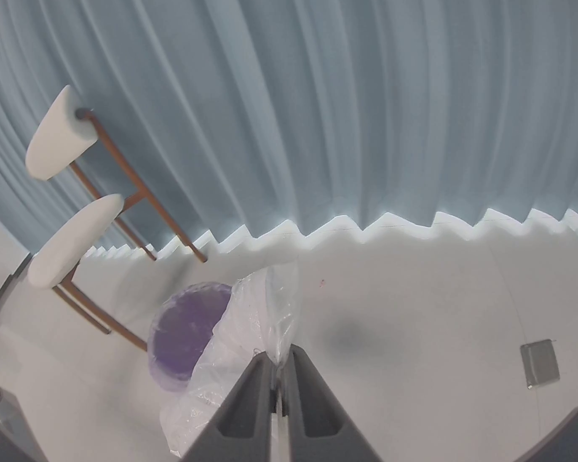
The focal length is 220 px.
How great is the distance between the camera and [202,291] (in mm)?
464

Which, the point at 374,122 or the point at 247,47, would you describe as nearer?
the point at 247,47

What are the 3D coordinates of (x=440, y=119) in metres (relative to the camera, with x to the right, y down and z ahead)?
(0.367, -0.273, 0.436)

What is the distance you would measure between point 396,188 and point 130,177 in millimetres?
885

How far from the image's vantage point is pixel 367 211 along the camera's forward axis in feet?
2.342

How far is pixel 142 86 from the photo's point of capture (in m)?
0.505

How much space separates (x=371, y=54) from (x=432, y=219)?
1.721 feet

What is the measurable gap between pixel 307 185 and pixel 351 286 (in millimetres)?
345

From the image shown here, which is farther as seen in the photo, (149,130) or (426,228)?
(426,228)

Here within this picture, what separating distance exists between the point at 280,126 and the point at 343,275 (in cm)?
48.0

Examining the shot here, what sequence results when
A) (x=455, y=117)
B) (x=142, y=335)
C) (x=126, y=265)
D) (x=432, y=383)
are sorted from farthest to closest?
1. (x=126, y=265)
2. (x=142, y=335)
3. (x=455, y=117)
4. (x=432, y=383)

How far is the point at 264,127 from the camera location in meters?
0.581

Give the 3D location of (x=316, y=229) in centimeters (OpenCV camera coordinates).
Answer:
(10.2, -0.7, 81.2)

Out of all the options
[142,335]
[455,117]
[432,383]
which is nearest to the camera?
[432,383]

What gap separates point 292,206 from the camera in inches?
29.20

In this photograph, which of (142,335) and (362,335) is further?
(142,335)

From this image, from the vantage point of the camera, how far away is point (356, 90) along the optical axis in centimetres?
44.8

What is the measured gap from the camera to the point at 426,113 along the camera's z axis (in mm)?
456

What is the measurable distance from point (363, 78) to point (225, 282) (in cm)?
77.1

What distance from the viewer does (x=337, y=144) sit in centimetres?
63.1

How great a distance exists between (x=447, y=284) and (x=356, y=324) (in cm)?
30.1

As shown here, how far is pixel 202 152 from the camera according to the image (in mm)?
708

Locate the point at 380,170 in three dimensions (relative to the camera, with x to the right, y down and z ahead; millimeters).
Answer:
(287, -190, 645)
